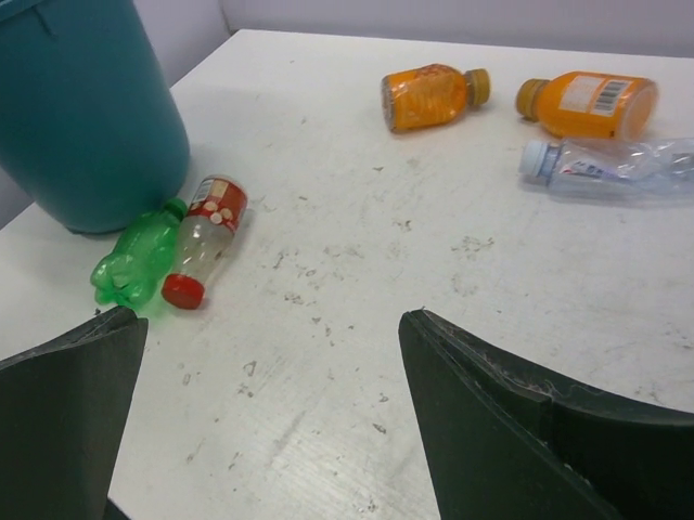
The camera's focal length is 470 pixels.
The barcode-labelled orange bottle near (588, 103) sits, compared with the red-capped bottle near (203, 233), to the right in the photo.
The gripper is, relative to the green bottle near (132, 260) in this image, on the right.
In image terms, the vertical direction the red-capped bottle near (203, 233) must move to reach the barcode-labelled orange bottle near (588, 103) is up.
